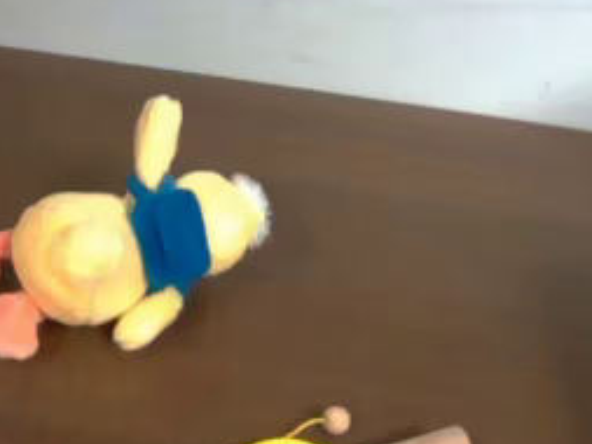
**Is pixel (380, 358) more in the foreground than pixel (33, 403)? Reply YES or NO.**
NO

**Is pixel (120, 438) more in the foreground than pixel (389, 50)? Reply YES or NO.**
YES

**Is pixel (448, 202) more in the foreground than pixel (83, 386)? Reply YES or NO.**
NO

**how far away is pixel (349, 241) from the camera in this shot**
446 millimetres

